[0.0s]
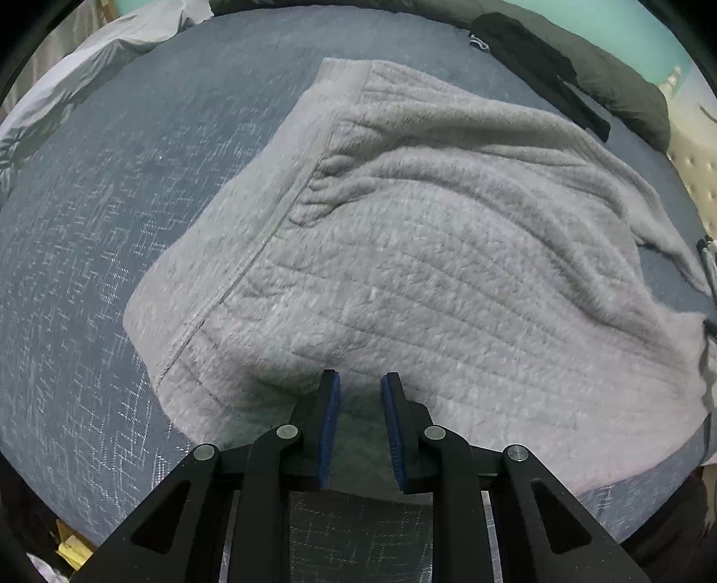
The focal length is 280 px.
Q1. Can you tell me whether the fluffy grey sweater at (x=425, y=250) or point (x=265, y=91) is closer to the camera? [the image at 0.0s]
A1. The fluffy grey sweater at (x=425, y=250).

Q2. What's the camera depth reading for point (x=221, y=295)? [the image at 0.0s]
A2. Roughly 4.7 inches from the viewpoint.

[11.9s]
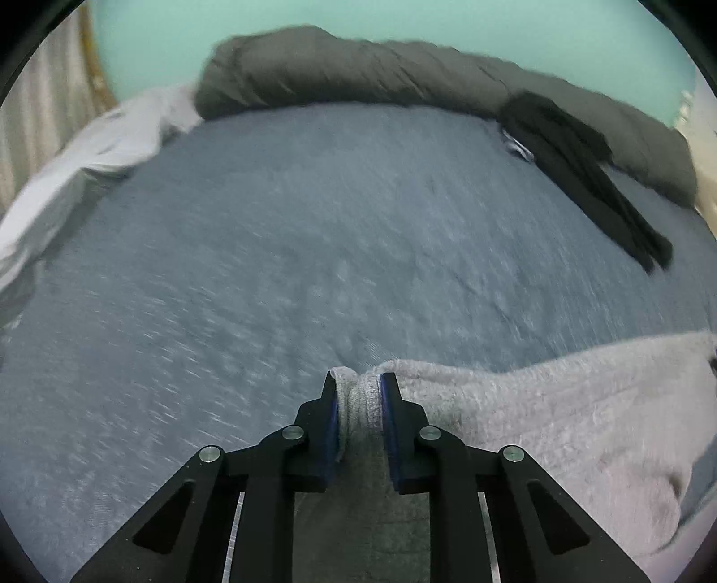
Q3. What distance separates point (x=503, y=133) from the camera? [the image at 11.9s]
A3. Somewhere near 18.3 inches.

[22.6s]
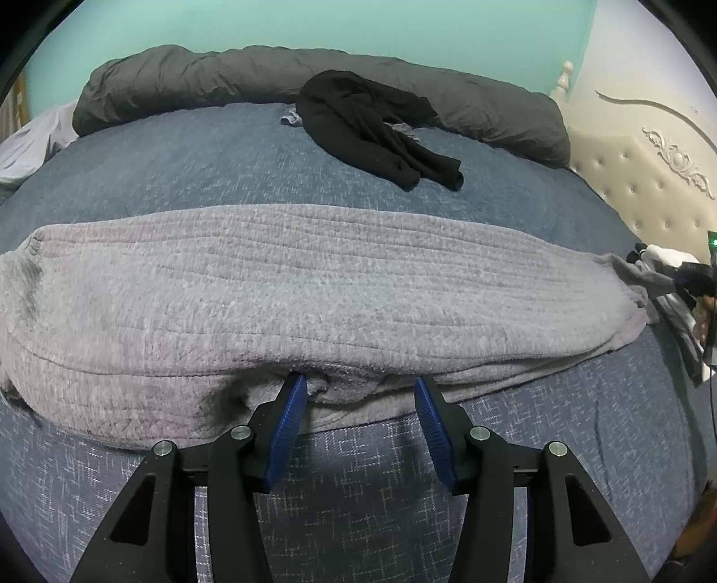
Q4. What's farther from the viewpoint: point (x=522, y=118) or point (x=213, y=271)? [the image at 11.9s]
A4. Probably point (x=522, y=118).

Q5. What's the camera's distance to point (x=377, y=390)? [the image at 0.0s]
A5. Maybe 4.8 inches.

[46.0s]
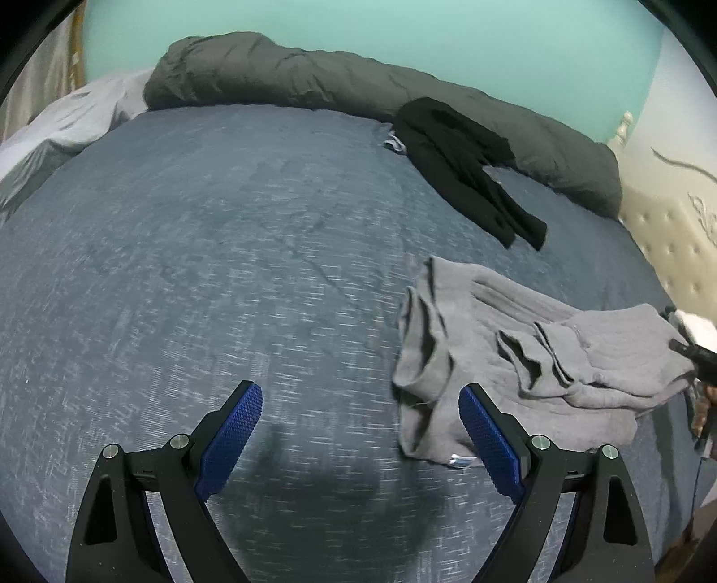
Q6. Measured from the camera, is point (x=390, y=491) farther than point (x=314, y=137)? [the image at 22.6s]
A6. nope

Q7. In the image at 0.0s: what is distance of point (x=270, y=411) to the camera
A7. About 4.6 inches.

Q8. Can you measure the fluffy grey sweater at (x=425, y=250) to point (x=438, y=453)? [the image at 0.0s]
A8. It comes to 3.7 inches.

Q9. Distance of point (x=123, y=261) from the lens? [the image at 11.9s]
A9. I'd estimate 9.8 inches.

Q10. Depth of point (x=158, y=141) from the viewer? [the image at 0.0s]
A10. 6.8 inches from the camera.

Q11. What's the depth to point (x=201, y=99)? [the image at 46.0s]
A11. I'd estimate 21.2 inches.

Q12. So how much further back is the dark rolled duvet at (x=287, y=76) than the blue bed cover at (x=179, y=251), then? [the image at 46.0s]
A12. It's 11.6 inches farther away.

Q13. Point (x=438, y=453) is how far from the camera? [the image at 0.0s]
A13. Its depth is about 2.7 inches.

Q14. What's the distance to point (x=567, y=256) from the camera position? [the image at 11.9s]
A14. About 10.0 inches.

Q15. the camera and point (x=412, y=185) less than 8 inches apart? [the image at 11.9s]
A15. nope

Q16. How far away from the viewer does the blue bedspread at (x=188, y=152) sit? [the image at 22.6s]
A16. It's about 13.6 inches away.

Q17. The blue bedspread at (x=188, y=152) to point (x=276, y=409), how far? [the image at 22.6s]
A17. About 18.4 inches, straight-line.

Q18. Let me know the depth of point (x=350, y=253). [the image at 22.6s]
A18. I'd estimate 8.3 inches.

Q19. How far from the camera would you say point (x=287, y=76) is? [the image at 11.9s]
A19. Somewhere near 18.7 inches.

